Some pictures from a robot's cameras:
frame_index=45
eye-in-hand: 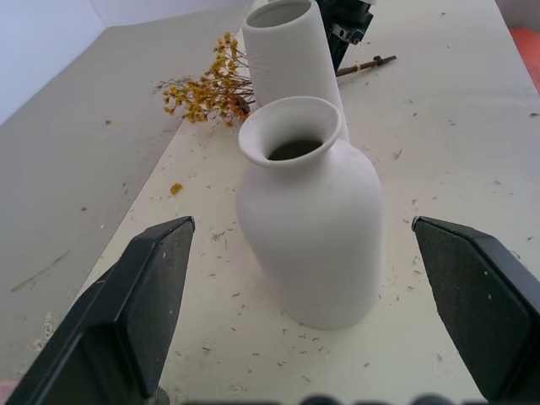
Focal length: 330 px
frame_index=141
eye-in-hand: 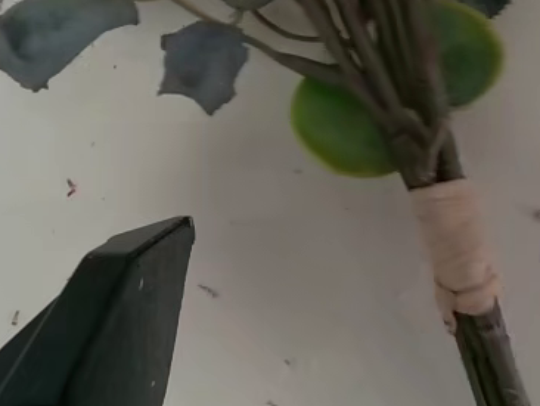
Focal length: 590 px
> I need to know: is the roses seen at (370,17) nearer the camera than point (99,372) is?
nope
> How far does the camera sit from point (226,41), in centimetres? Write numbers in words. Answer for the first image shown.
thirty-five centimetres
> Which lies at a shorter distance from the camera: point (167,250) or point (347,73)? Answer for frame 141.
point (167,250)
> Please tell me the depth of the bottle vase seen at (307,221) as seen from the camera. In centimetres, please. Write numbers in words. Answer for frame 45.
fourteen centimetres
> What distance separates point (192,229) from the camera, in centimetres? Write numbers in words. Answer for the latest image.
eleven centimetres
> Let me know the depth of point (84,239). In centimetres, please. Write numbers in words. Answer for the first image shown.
thirty-four centimetres
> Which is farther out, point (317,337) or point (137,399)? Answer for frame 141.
point (317,337)
